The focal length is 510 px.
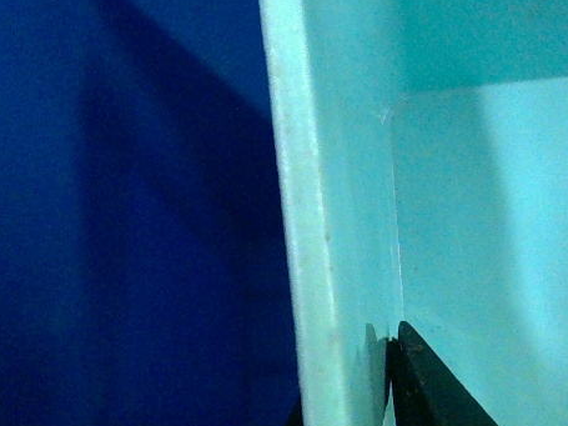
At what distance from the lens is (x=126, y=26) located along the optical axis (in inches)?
5.98

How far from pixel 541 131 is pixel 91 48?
0.128 metres

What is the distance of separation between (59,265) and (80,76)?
51mm

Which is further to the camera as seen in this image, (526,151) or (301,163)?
(526,151)

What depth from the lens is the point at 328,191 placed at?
0.203 ft

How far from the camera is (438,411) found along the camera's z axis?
72 millimetres

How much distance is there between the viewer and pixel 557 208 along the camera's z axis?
13.8cm

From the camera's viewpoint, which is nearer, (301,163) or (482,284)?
(301,163)

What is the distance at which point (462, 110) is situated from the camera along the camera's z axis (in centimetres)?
14.7

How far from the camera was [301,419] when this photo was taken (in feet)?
0.234

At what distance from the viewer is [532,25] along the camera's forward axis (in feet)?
0.393

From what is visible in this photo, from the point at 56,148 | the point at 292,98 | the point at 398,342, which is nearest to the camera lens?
the point at 292,98

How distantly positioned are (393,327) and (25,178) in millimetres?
90

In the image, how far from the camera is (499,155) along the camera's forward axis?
0.142 m

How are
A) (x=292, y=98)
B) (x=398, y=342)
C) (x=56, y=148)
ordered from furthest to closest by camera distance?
(x=56, y=148) > (x=398, y=342) > (x=292, y=98)

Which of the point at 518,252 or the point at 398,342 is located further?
the point at 518,252

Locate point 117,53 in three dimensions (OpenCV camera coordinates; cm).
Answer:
(-4.7, -4.6, 15.1)

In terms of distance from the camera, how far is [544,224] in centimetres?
13.8

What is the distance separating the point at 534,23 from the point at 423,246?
6.5 centimetres

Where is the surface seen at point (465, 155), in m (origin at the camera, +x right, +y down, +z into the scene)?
(0.053, -0.017, 0.146)

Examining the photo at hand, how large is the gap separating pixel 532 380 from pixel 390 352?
2.74 inches

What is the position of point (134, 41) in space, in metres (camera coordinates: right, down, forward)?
(-0.044, -0.050, 0.155)
